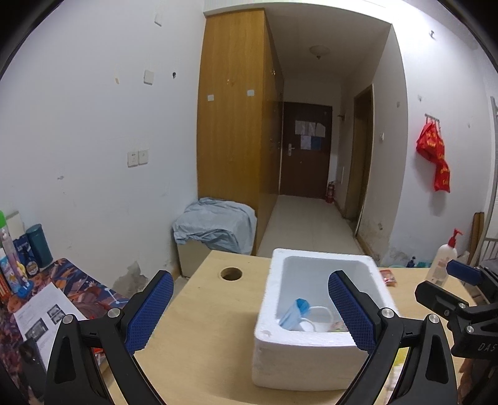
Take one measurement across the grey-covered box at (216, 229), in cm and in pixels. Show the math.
Physical size ≈ 70.0 cm
Edge pixels: (176, 244), (255, 215)
Size in pixels = √((255 − 176)² + (244 − 215)²) = 84 px
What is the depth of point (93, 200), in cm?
68.9
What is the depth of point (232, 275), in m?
0.526
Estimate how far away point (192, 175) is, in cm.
164.3
